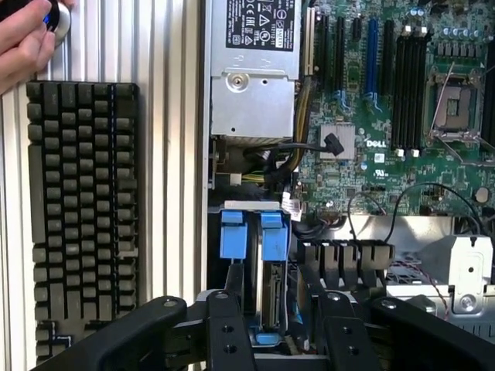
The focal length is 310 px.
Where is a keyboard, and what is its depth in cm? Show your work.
Pixel: (81, 129)
Opposite edges: (32, 221), (138, 218)
Size in pixels = √((138 − 32)² + (221 − 218)²) = 106 px
True size ≈ 12.0 cm
Distance = focal length × true size ÷ size in pixels = 310 × 12.0 ÷ 106 = 35.1 cm
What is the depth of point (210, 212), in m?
0.24
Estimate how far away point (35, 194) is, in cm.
35.2
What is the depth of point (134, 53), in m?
0.38
